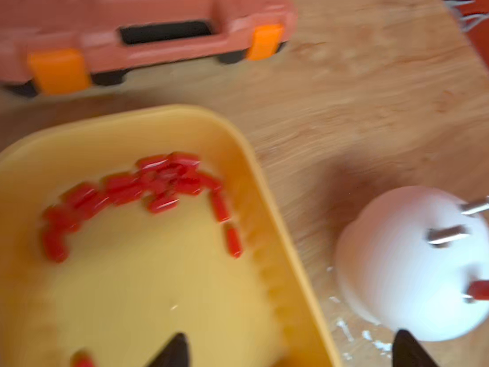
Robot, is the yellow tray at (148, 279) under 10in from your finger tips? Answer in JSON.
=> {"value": true}
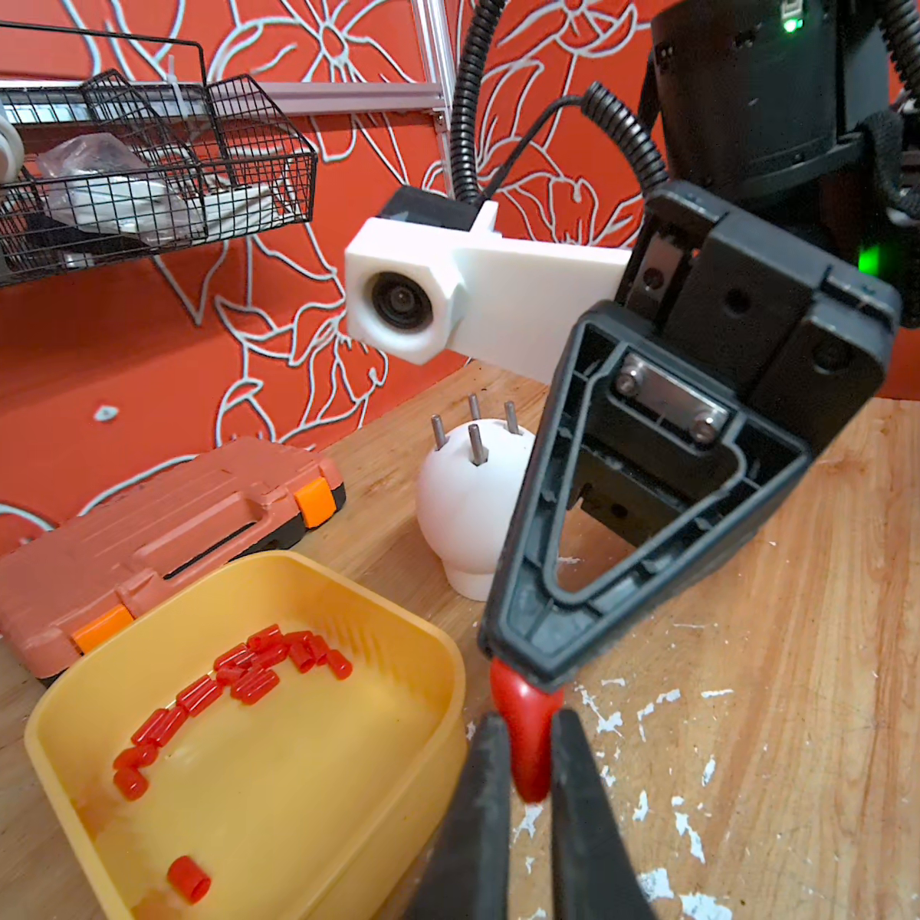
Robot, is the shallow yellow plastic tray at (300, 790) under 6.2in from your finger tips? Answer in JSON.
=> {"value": false}
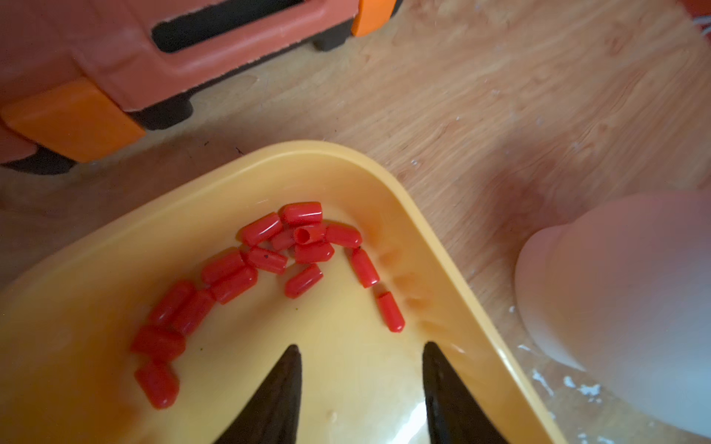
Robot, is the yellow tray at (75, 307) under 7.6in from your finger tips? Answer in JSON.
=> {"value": true}
